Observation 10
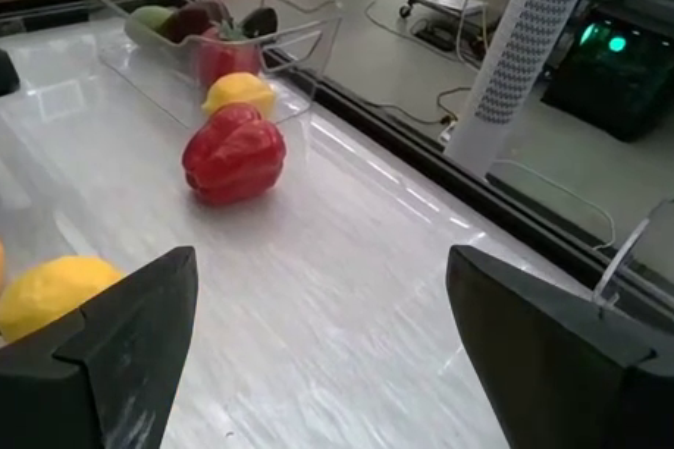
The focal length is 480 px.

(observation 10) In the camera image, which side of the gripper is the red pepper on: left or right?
Left

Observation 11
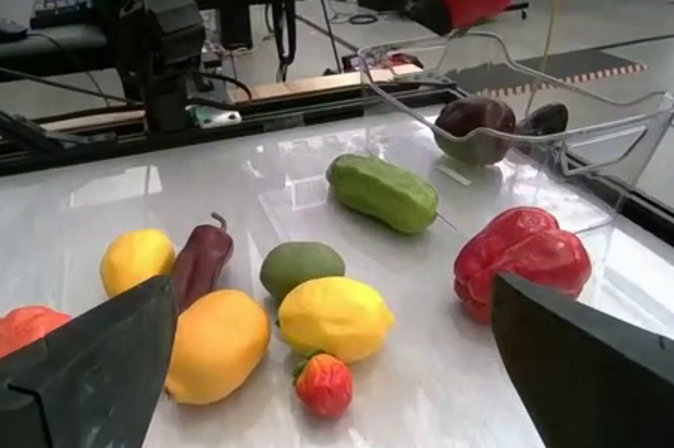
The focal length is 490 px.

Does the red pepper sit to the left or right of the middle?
Right

